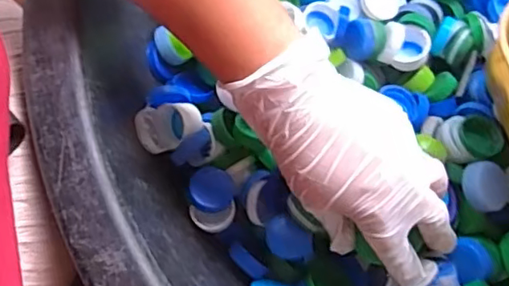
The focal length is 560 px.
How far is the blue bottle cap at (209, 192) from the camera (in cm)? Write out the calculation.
Endpoints: (188, 190), (236, 190)
Physical size ≈ 3.3 cm
Size in the image = 236 − 188 = 48 px
Depth = focal length × physical size ÷ size in the image = 560 × 3.3 ÷ 48 = 38.5 cm
